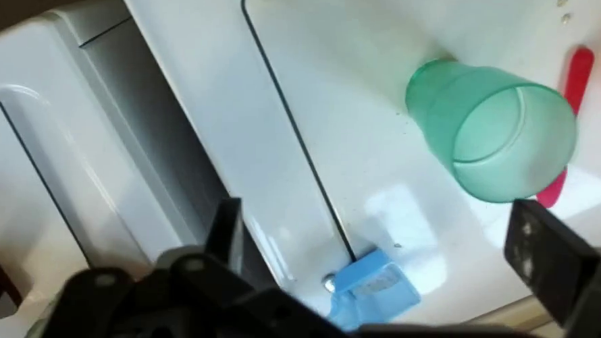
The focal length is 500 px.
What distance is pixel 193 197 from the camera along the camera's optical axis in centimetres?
55.0

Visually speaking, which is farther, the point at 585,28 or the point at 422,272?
the point at 422,272

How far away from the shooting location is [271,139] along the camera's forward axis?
46.6 centimetres

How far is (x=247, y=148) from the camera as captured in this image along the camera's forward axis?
467mm

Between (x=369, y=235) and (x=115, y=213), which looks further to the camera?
(x=369, y=235)

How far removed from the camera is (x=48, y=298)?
50.2 cm

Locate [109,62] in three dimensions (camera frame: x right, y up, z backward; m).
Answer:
(-0.191, 0.107, -0.485)

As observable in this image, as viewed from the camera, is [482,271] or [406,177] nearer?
[406,177]

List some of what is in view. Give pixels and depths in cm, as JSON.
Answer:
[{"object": "blue scoop", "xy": [377, 294], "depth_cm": 53.0}, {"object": "cup", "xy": [437, 95], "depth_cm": 39.3}]

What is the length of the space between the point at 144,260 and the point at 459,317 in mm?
357

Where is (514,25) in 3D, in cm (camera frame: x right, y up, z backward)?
(19.0, 12.8, -44.8)

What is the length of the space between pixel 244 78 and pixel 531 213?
1.080 ft

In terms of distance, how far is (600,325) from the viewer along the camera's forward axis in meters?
0.09

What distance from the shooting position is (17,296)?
49.3cm

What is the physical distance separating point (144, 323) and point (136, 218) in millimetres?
393

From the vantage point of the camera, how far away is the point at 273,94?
1.475 feet

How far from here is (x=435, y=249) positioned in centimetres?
53.3

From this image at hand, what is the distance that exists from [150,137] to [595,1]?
43.7cm
